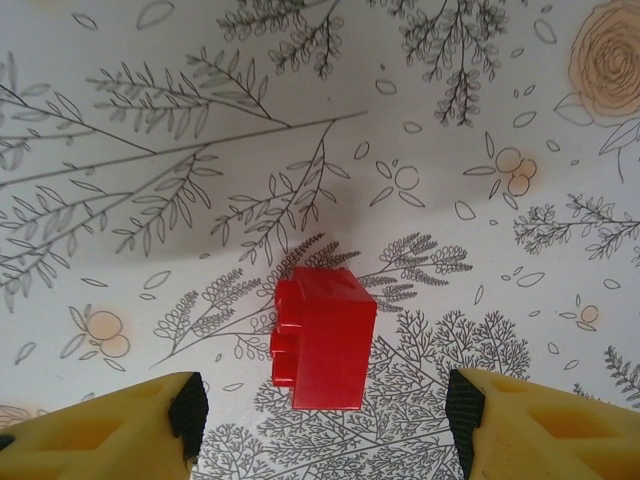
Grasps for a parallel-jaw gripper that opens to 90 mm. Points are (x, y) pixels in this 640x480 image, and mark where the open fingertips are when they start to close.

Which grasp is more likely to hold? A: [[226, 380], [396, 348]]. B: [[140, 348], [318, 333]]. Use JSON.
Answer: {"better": "A", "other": "finger_hits_object"}

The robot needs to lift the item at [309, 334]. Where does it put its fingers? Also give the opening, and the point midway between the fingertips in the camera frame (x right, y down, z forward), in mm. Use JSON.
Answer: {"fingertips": [[231, 321], [385, 327]], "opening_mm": 49, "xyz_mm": [-4, 27, 122]}

